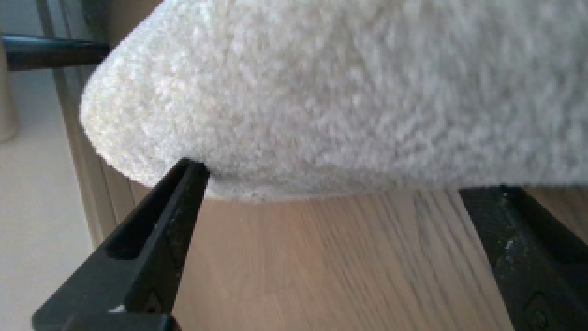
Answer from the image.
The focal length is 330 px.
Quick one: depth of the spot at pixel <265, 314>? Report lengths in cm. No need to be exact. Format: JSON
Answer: {"answer_cm": 26}
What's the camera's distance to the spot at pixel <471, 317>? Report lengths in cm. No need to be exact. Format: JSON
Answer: {"answer_cm": 12}
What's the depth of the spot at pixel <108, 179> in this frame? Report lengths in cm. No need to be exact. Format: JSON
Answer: {"answer_cm": 53}
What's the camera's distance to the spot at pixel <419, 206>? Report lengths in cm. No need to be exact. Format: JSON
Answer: {"answer_cm": 13}
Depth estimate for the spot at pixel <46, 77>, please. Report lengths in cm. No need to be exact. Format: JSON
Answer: {"answer_cm": 52}
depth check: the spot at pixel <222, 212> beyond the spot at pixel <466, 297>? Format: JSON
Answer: {"answer": true}
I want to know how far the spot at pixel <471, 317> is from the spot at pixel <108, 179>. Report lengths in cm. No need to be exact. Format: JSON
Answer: {"answer_cm": 54}
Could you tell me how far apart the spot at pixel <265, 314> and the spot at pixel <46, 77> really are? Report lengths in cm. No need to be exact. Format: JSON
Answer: {"answer_cm": 51}
